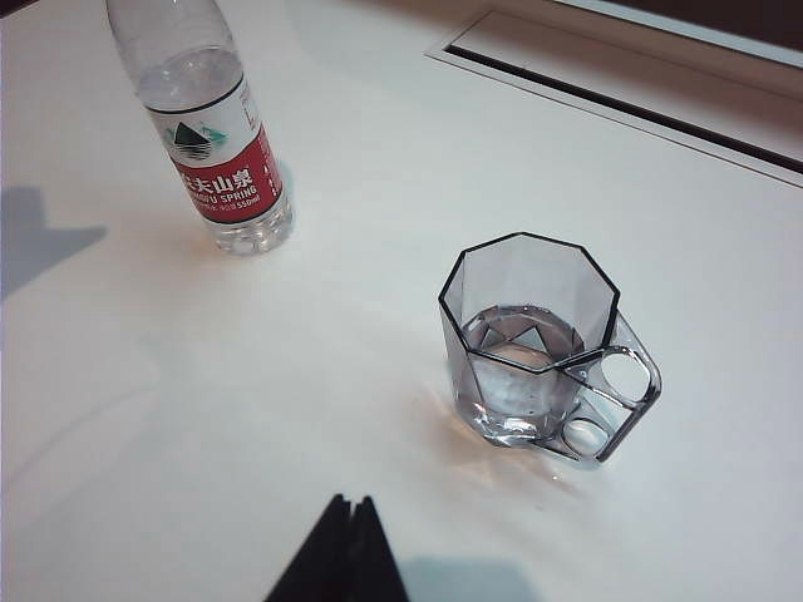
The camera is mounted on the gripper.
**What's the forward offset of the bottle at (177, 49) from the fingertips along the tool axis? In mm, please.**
259 mm

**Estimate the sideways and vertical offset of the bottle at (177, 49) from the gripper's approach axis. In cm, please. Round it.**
left 12 cm, then up 4 cm

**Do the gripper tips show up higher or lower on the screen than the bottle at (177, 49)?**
lower

